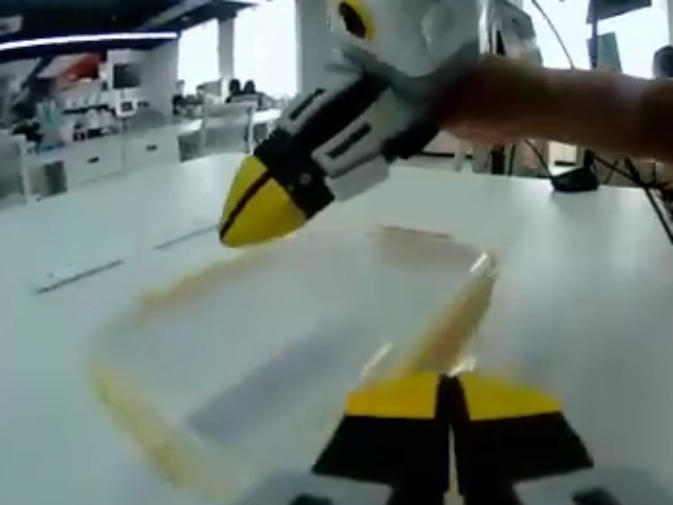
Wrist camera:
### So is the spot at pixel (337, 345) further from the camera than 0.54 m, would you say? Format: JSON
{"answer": false}

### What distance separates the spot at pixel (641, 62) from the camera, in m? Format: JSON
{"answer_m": 3.252}

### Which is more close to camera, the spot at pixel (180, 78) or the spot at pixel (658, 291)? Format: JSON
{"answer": "spot at pixel (658, 291)"}

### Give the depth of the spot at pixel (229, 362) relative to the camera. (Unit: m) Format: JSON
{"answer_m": 0.277}

